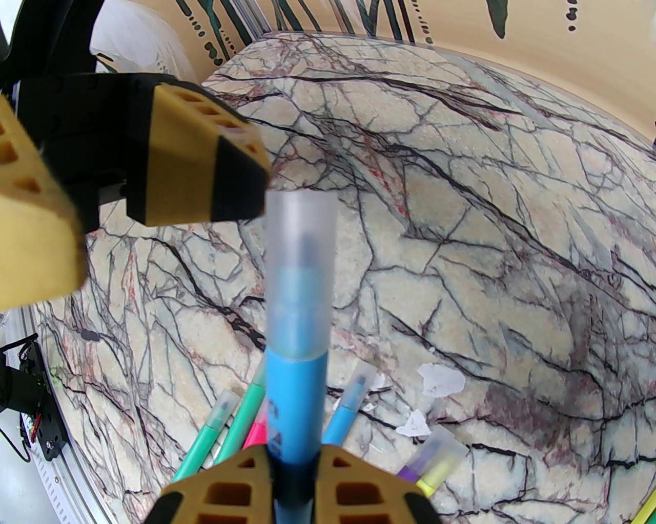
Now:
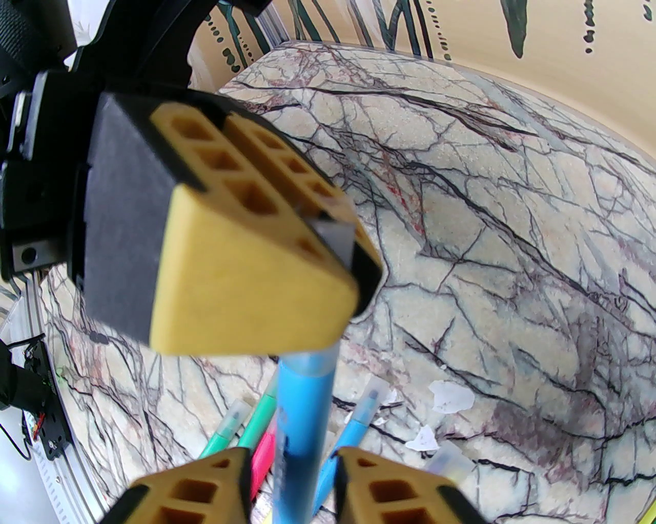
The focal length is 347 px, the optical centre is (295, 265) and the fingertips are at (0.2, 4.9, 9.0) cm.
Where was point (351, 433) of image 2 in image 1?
[340, 419]
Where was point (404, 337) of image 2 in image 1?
[390, 320]
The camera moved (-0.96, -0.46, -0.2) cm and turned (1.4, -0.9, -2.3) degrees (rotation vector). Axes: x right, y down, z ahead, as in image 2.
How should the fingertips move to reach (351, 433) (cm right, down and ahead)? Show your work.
Same point in image 1: (340, 419)
Lens distortion: too large to triangulate
Depth by eye ≈ 21.8 cm
Right of the camera ≈ 3.9 cm
Down from the camera ≈ 11.8 cm
Offset = (right, down, depth) − fingertips = (3.9, 11.8, 21.8) − (0.2, 4.9, 9.0) = (3.7, 6.9, 12.8) cm
If I closed now, would that point be between the fingertips? no
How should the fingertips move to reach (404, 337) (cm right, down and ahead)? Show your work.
Same point in image 1: (390, 320)
Lens distortion: too large to triangulate
Depth by eye ≈ 25.0 cm
Right of the camera ≈ 8.4 cm
Down from the camera ≈ 5.5 cm
Offset = (right, down, depth) − fingertips = (8.4, 5.5, 25.0) − (0.2, 4.9, 9.0) = (8.2, 0.6, 16.0) cm
If I closed now, would that point be between the fingertips? no
